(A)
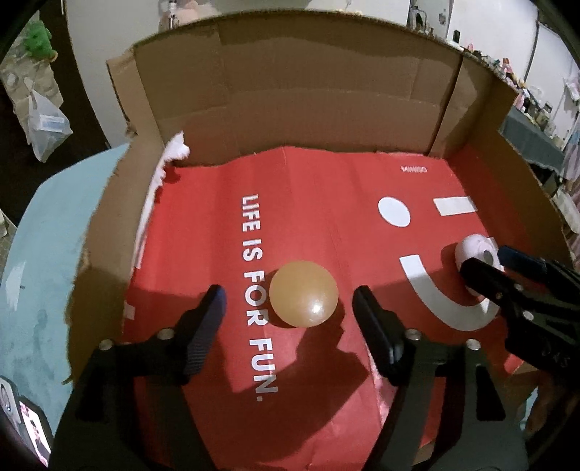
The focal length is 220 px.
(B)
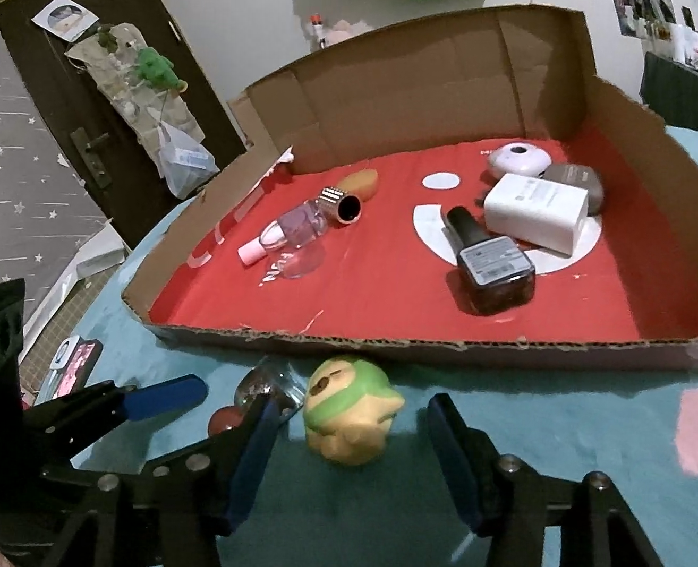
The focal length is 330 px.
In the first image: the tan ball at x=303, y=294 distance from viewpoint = 12cm
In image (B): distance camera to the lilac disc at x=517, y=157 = 21cm
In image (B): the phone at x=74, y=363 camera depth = 30cm
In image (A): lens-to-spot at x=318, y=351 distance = 11cm
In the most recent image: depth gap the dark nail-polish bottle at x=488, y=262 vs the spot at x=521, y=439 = 4cm
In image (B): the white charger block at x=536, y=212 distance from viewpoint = 16cm
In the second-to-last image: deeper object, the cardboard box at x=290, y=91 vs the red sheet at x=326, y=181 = The red sheet
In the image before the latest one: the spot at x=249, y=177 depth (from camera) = 18cm
